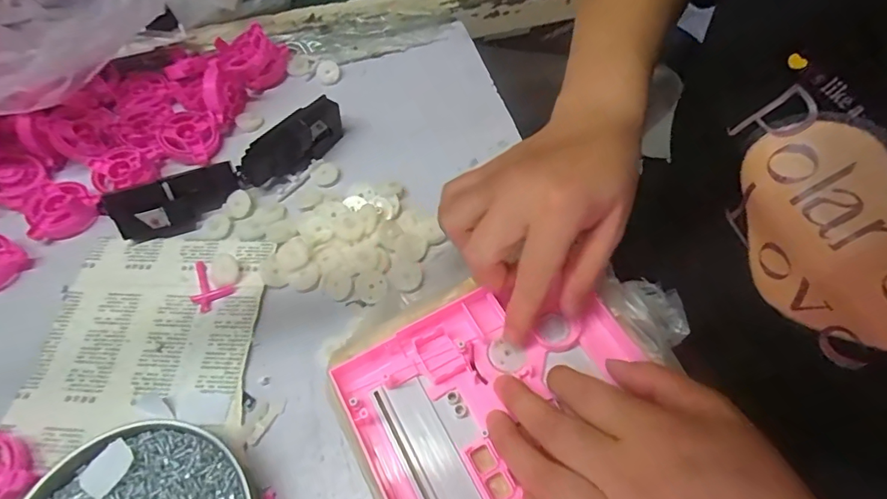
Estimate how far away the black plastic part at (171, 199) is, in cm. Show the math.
Edges: (108, 215), (239, 178)
Real size ≈ 10.8 cm
Size in the image = sqrt((239 - 108)^2 + (215 - 178)^2) = 136 px
Focal length ≈ 480 px
Depth = focal length * real size / size in the image = 480 * 10.8 / 136 = 38.1 cm
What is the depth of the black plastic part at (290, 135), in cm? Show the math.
Edges: (241, 180), (340, 113)
Real size ≈ 10.1 cm
Size in the image = sqrt((340 - 241)^2 + (180 - 113)^2) = 120 px
Depth = focal length * real size / size in the image = 480 * 10.1 / 120 = 40.4 cm
